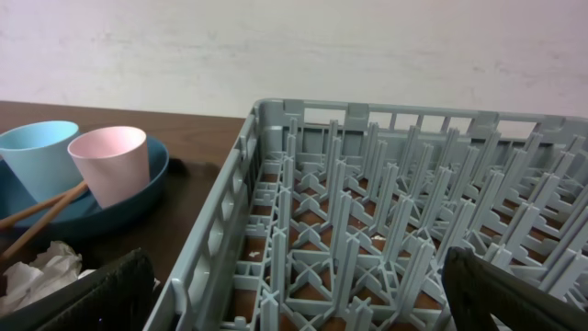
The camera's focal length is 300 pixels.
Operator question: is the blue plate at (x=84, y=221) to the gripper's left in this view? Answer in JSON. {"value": true}
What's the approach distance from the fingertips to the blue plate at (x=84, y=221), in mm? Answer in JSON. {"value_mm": 161}
